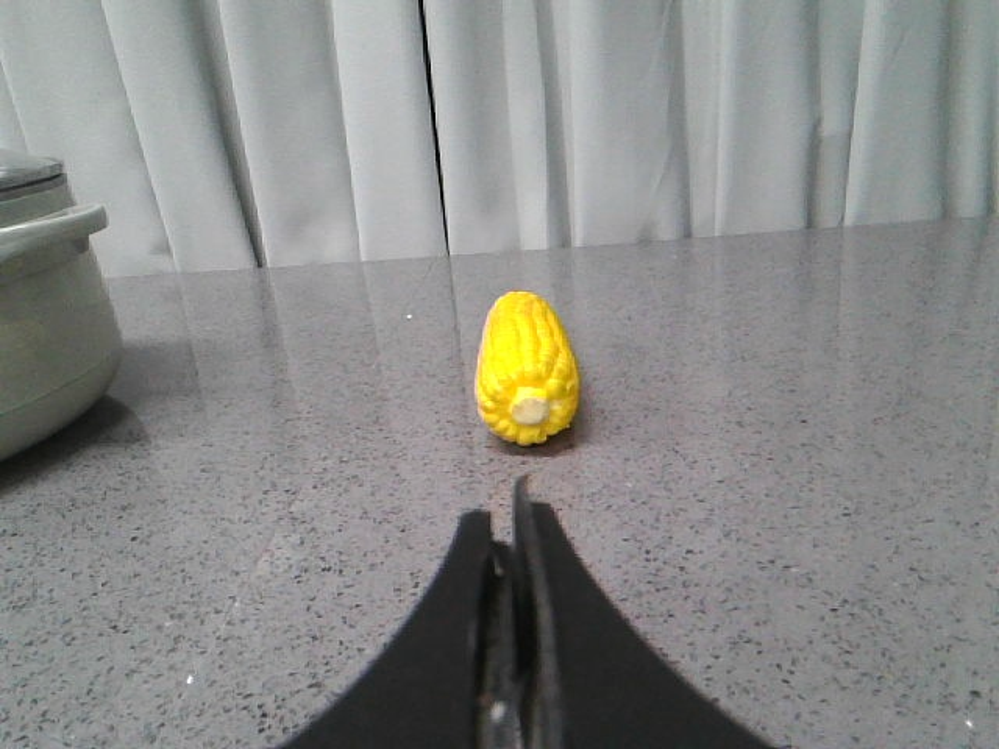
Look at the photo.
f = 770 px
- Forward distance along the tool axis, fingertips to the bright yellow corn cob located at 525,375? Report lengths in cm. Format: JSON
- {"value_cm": 23.4}
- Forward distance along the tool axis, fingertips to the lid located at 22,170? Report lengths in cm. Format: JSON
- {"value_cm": 31.2}
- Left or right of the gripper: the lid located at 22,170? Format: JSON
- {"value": "left"}
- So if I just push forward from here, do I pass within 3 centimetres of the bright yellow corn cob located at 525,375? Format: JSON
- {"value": false}
